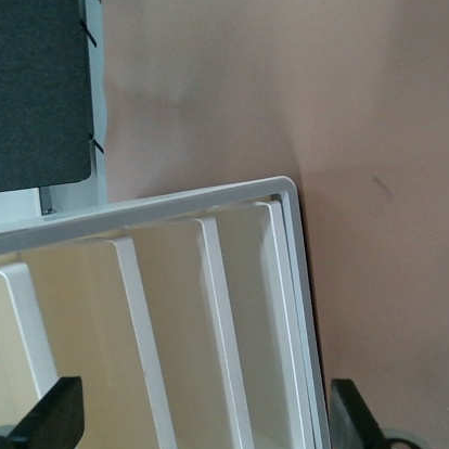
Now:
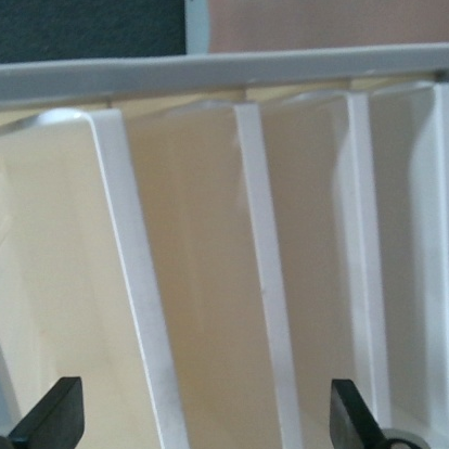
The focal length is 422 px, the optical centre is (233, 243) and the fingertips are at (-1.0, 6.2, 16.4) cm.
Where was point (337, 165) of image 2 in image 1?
[202, 269]
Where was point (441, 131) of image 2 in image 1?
[275, 235]
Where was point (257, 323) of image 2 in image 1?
[143, 396]
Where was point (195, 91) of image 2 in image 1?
[84, 237]
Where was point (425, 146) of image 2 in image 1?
[268, 244]
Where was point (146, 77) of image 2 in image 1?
[46, 235]
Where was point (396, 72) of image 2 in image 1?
[236, 202]
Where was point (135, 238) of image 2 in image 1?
[41, 353]
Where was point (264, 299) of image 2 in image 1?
[145, 379]
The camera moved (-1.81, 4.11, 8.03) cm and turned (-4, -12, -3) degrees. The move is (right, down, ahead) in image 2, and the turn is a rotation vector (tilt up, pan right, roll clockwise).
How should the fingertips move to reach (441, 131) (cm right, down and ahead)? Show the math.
Match in image 1: (275, 235)
Lens distortion: small
Corrected for the turn = (275, 235) rotated by (4, 12, 3) degrees = (369, 209)
Shift in y = 209 − 131 = 78 px
Pixels from centre = 209 − 243 = -34 px
Depth = (focal length × move down − pixels from centre × move ahead) / shift = (422 × 4.11 − (-34) × 8.03) / 78 = (1734.42 − (-273.02)) / 78 = 2007.44 / 78 = 25.7 cm
Right of the camera ≈ 12.9 cm
Down from the camera ≈ -6.8 cm
Offset = (right, down, depth) − fingertips = (12.9, -6.8, 25.7) − (-1.0, 6.2, 16.4) = (13.9, -13.0, 9.3) cm
Between the fingers? no
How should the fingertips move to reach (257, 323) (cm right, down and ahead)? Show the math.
Match in image 1: (143, 396)
Lens distortion: small
Corrected for the turn = (143, 396) rotated by (4, 12, 3) degrees = (227, 358)
Shift in y = 358 − 323 = 35 px
Pixels from centre = 358 − 243 = 115 px
Depth = (focal length × move down − pixels from centre × move ahead) / shift = (422 × 4.11 − 115 × 8.03) / 35 = (1734.42 − 923.45) / 35 = 810.97 / 35 = 23.2 cm
Right of the camera = (x − centre x) × depth / focal length = (257 − 233) × 23.2 / 422 = 1.3 cm
Down from the camera = (y − centre y) × depth / focal length = (323 − 243) × 23.2 / 422 = 4.4 cm
Offset = (right, down, depth) − fingertips = (1.3, 4.4, 23.2) − (-1.0, 6.2, 16.4) = (2.3, -1.8, 6.8) cm
Between the fingers? no
